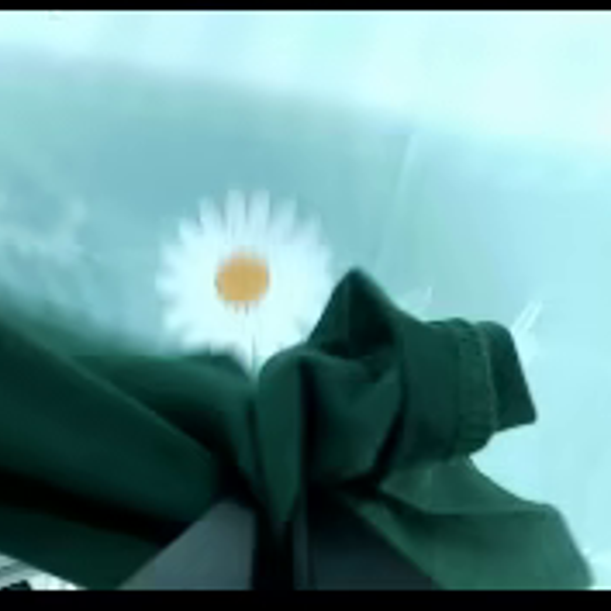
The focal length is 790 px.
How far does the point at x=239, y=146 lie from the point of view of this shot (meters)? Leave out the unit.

0.548

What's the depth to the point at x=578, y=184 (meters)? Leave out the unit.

0.514

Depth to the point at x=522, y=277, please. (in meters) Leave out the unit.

0.511

